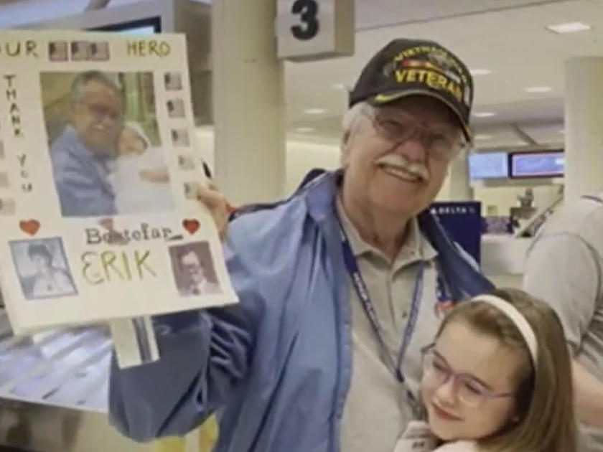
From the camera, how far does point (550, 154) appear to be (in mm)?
15922

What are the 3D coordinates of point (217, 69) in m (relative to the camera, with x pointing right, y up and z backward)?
(-0.43, 0.80, -5.10)

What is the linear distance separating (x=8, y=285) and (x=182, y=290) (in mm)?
223

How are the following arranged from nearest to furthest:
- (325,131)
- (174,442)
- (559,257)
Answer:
1. (559,257)
2. (174,442)
3. (325,131)

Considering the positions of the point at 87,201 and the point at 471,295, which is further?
the point at 471,295

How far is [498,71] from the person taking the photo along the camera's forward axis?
11190mm

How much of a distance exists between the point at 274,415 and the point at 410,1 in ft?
21.0

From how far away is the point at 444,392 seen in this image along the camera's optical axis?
4.72 feet

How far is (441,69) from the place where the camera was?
145 cm

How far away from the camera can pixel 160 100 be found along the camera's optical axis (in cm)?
122

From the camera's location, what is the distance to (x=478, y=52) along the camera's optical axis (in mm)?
9797

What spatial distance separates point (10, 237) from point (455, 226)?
11.8 feet

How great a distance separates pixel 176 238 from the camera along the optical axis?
121cm

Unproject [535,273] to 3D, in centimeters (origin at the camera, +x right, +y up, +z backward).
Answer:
(47, -10, -206)

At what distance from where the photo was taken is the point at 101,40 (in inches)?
46.3

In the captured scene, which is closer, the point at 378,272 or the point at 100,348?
the point at 378,272

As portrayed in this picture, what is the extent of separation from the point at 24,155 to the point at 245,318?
0.43 metres

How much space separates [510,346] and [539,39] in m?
8.16

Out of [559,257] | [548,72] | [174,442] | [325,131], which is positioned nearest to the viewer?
[559,257]

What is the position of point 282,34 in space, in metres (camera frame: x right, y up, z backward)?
(-0.09, 0.93, -4.88)

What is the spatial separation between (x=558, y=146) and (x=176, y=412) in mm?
15428

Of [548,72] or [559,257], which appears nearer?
[559,257]

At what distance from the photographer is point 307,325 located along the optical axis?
1.44m
